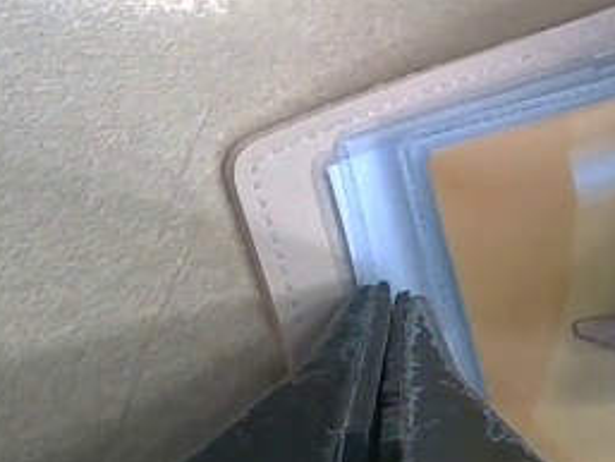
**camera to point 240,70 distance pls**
roughly 13.6 cm

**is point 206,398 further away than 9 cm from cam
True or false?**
true

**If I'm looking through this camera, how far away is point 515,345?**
roughly 15.4 cm

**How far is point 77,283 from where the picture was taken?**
roughly 12.8 cm

